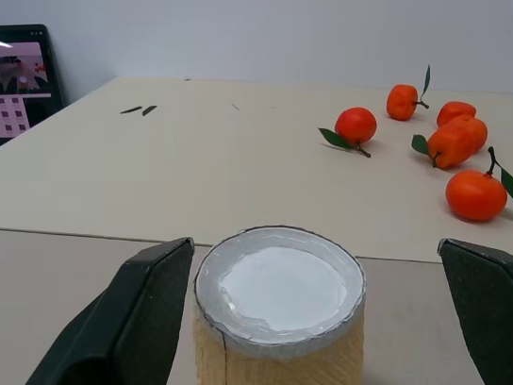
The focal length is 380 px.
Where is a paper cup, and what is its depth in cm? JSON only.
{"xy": [278, 344], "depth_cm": 9.2}
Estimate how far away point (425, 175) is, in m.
0.35
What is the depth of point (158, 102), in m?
0.52
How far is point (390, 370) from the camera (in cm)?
17.8
